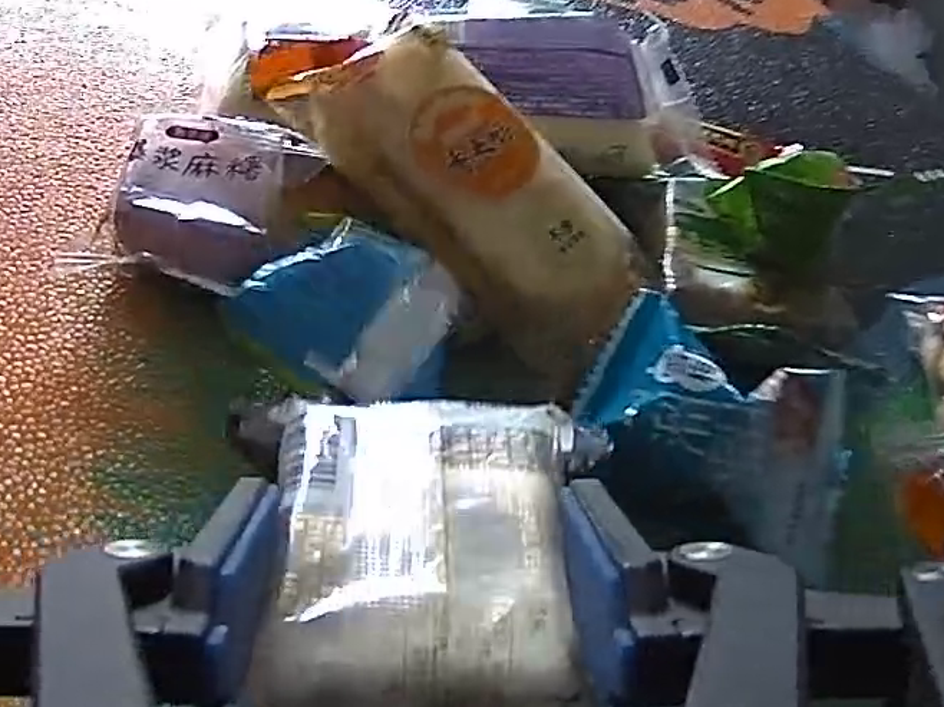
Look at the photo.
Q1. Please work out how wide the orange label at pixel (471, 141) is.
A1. Best guess: 3.1 centimeters.

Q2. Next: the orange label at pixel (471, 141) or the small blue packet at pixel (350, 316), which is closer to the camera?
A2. The closer one is the small blue packet.

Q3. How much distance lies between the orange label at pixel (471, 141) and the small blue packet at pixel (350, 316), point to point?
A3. It's about 5.9 centimeters.

